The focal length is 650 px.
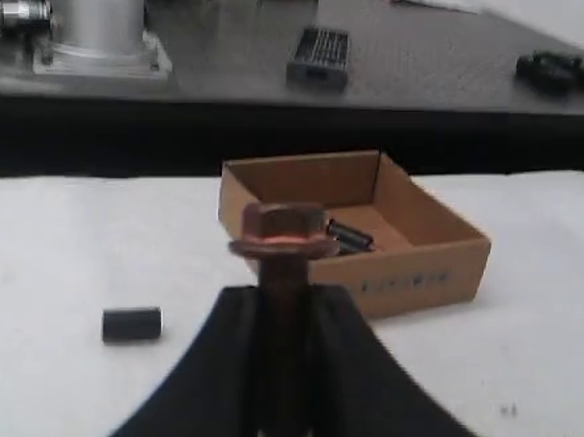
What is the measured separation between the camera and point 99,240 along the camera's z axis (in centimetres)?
47.5

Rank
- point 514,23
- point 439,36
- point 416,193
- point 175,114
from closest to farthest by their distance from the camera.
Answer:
point 416,193 < point 175,114 < point 439,36 < point 514,23

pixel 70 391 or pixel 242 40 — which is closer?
pixel 70 391

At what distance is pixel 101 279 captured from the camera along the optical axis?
43.8cm

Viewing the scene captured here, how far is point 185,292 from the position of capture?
0.440 meters

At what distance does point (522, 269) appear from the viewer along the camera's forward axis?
1.750 ft

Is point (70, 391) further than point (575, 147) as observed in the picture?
No

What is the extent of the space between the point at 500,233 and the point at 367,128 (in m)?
0.174

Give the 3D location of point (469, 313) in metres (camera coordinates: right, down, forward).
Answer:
(0.124, 0.066, 0.470)

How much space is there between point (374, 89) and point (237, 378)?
2.157ft

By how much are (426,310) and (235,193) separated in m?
0.160

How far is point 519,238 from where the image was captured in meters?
0.580

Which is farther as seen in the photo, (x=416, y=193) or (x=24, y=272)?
(x=416, y=193)

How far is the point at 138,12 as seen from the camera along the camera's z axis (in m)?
0.640

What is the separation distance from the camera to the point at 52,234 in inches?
18.65

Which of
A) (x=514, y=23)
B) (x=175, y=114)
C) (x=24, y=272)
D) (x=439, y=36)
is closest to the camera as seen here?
(x=24, y=272)

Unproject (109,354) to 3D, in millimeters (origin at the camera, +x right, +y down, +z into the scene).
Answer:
(-104, 77, 379)

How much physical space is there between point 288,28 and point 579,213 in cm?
46.3

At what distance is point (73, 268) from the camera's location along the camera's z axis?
44.3 cm

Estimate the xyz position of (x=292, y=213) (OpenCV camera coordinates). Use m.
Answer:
(0.000, -0.001, 0.109)

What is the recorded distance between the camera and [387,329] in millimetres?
439

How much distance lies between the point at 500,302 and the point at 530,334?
35 millimetres

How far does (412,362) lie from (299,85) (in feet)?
1.178
